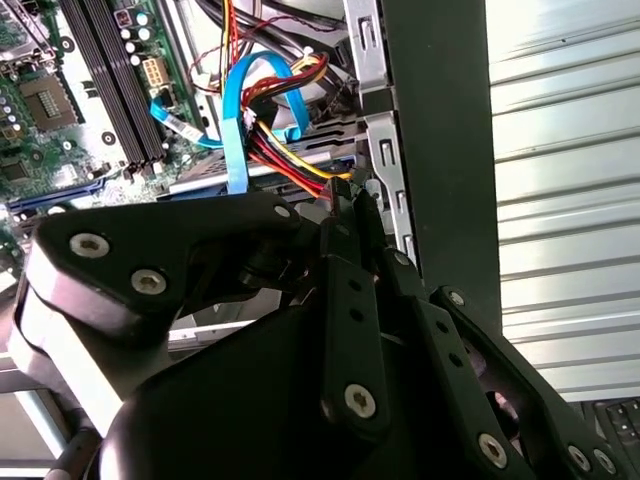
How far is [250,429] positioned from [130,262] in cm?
3.6

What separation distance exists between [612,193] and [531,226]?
69 mm

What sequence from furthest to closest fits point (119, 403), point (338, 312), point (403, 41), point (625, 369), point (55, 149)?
point (625, 369)
point (55, 149)
point (403, 41)
point (338, 312)
point (119, 403)

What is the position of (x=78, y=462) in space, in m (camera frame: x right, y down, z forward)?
(-0.311, 0.291, 0.507)

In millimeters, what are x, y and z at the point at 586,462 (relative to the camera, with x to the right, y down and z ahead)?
(54, 45, 79)

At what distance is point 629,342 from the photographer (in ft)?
1.324

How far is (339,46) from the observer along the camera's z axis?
0.236 meters

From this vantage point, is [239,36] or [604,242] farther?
[604,242]

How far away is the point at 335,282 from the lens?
0.301 ft

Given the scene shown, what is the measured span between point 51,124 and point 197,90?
0.134 metres

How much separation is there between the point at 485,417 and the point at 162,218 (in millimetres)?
77

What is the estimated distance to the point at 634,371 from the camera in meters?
0.418

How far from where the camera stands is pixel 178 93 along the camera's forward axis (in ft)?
1.044

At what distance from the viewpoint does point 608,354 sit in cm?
41.2

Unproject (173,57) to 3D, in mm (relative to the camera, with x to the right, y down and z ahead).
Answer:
(-114, -142, 309)

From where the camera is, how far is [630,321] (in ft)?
1.287

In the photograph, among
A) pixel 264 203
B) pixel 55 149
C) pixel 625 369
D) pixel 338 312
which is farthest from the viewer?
pixel 625 369

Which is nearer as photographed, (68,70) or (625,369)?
(68,70)

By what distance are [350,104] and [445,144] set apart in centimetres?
13.5

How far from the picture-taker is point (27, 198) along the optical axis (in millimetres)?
372

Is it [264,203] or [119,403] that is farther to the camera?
[264,203]

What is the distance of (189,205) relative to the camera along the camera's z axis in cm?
9.5

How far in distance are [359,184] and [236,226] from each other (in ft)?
0.260
